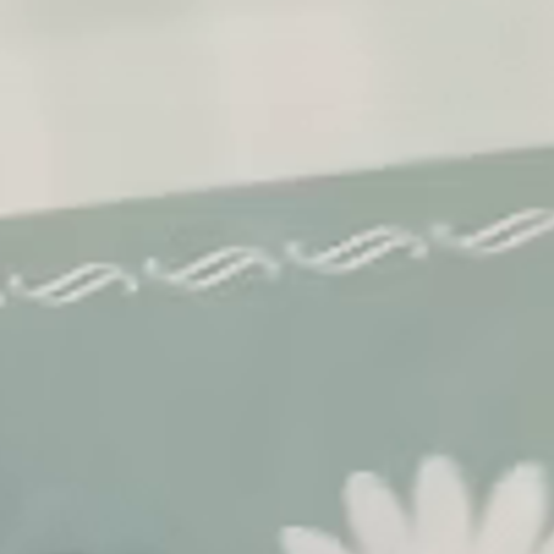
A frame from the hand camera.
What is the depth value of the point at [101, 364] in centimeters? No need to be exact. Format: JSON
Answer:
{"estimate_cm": 33}
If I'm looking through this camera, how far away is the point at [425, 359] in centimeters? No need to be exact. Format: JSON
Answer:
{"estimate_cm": 32}
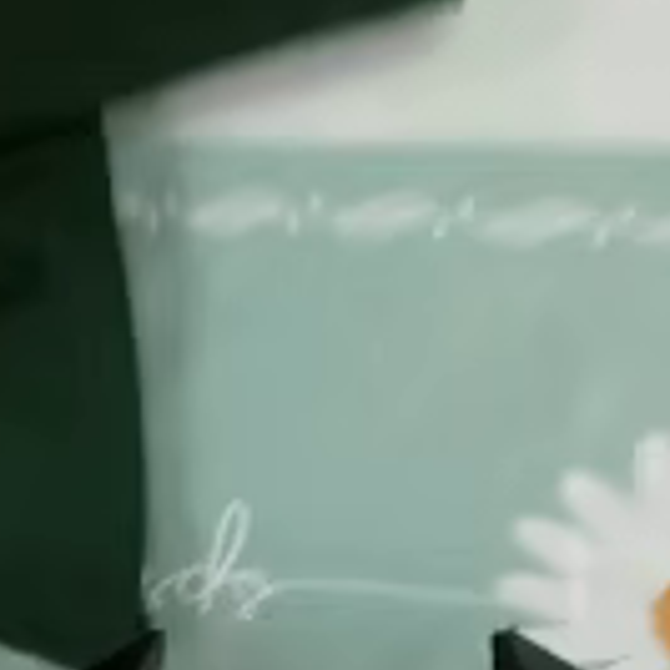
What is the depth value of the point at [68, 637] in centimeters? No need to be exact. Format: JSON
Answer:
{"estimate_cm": 35}
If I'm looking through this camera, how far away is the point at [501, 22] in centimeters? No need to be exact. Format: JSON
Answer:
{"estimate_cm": 26}
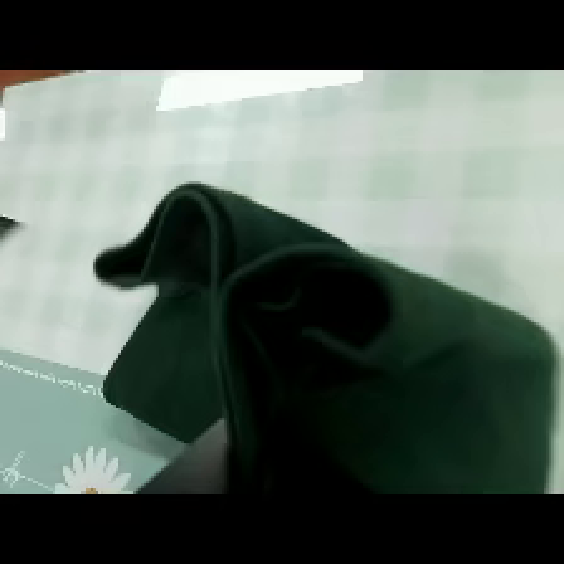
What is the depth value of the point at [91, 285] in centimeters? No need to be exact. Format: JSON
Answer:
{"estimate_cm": 64}
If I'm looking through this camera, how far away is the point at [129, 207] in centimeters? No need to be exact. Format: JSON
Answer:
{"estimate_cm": 64}
